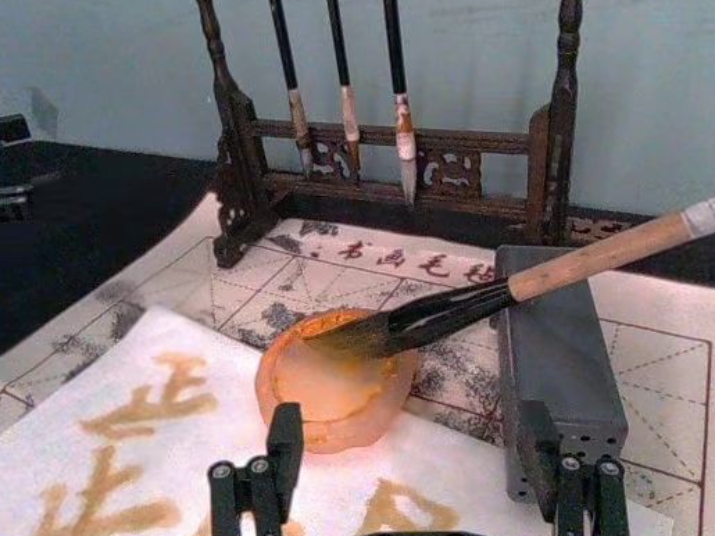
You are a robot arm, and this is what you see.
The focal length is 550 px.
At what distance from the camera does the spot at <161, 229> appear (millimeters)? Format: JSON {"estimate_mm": 537}
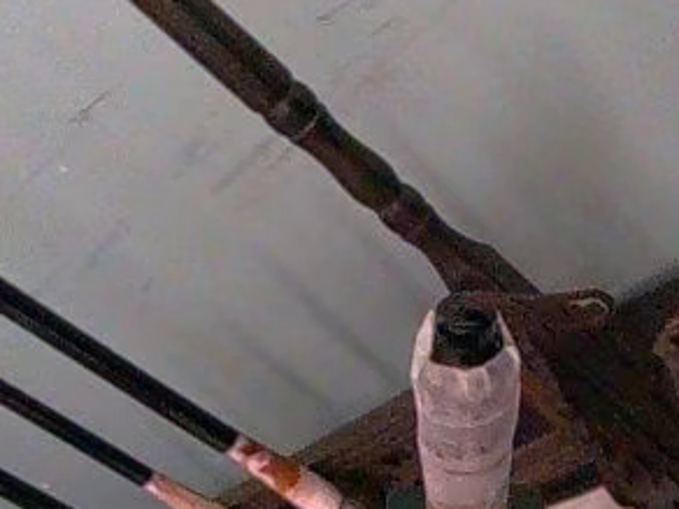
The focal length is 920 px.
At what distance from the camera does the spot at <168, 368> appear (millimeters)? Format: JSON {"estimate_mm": 495}
